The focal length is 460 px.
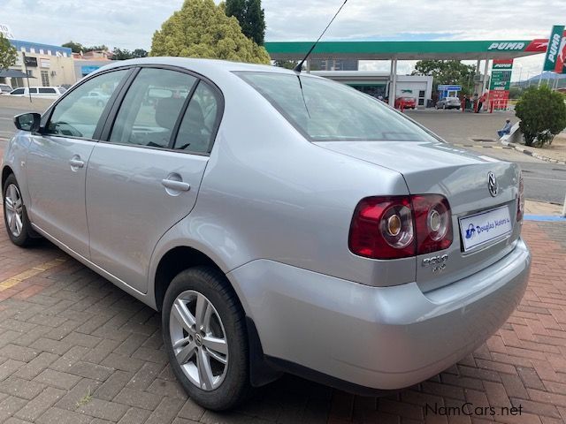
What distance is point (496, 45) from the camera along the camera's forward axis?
35.7 metres

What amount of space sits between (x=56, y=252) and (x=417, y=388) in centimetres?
343

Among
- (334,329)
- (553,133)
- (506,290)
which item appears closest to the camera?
(334,329)

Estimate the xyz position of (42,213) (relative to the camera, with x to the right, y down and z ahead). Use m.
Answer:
(-1.91, 0.01, 3.66)

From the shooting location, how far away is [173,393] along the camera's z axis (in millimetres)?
2420

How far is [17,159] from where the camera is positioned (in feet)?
13.1

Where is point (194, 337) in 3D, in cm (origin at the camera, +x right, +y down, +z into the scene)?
(-44, 63, 230)

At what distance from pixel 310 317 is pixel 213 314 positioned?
1.96 feet

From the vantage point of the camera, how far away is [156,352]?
2801 millimetres

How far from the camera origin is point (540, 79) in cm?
3178

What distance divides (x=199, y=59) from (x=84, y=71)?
60366 mm

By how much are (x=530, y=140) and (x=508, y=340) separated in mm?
21241

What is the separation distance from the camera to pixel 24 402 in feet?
7.56

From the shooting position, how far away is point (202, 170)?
2197mm

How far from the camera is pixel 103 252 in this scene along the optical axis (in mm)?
2939

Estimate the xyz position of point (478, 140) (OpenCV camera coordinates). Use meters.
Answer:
(9.07, -3.30, 21.38)

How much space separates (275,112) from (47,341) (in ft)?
6.61

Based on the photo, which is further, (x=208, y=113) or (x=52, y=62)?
(x=52, y=62)

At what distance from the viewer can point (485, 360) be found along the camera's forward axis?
2887mm

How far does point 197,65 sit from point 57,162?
56.3 inches

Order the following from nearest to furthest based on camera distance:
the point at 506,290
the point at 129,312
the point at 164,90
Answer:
the point at 506,290
the point at 164,90
the point at 129,312

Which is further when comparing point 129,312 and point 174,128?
point 129,312

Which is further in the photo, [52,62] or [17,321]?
[52,62]
